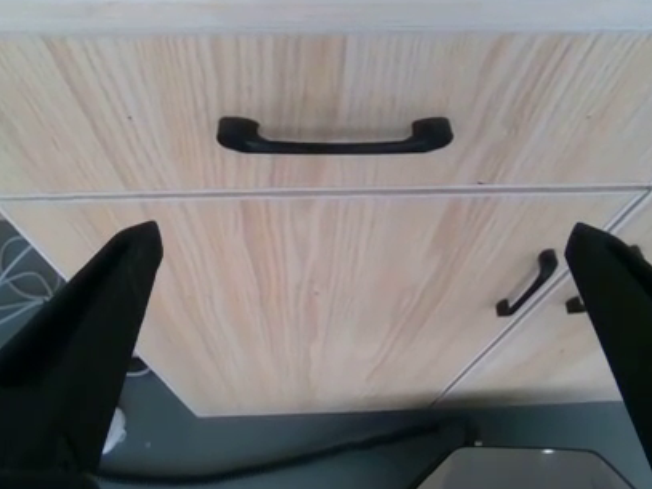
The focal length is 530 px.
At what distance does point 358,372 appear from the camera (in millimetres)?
722

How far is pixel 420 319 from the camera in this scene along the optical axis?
56.2cm

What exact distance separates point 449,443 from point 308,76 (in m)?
0.852

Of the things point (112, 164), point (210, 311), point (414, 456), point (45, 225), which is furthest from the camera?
point (414, 456)

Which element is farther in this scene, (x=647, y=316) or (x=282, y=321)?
(x=282, y=321)

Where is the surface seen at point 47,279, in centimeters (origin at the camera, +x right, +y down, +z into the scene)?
(-54.2, 6.9, 105.2)

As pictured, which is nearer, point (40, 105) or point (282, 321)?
point (40, 105)

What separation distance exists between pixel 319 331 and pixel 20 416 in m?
0.503

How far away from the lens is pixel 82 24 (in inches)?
9.18

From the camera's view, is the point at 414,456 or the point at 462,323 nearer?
the point at 462,323

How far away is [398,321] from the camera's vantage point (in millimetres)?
563

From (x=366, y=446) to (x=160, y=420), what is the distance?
0.367 meters

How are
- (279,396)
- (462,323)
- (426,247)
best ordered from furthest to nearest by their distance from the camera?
(279,396) → (462,323) → (426,247)

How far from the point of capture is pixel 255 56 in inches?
9.95

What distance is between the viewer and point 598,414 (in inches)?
38.75

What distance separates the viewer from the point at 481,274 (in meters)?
0.476

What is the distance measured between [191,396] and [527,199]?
23.20 inches

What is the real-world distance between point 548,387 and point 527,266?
0.486 meters

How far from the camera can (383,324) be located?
57.0cm

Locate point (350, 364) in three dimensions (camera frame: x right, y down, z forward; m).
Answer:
(0.033, 0.155, 0.689)

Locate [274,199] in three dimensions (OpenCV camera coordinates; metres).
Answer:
(-0.033, -0.029, 0.356)

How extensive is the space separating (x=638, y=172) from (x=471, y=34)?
7.06 inches

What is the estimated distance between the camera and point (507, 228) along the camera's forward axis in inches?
15.96
